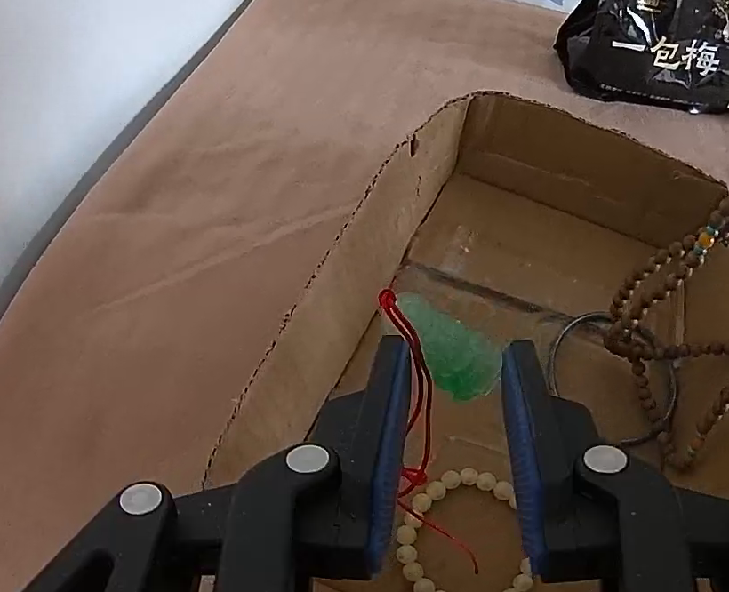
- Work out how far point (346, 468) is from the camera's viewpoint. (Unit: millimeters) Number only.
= 86
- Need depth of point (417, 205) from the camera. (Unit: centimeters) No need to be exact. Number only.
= 28
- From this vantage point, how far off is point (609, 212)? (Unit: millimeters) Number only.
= 294
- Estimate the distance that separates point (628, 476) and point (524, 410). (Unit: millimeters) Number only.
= 26
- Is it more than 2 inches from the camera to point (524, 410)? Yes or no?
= Yes
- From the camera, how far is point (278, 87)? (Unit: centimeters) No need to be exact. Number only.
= 37
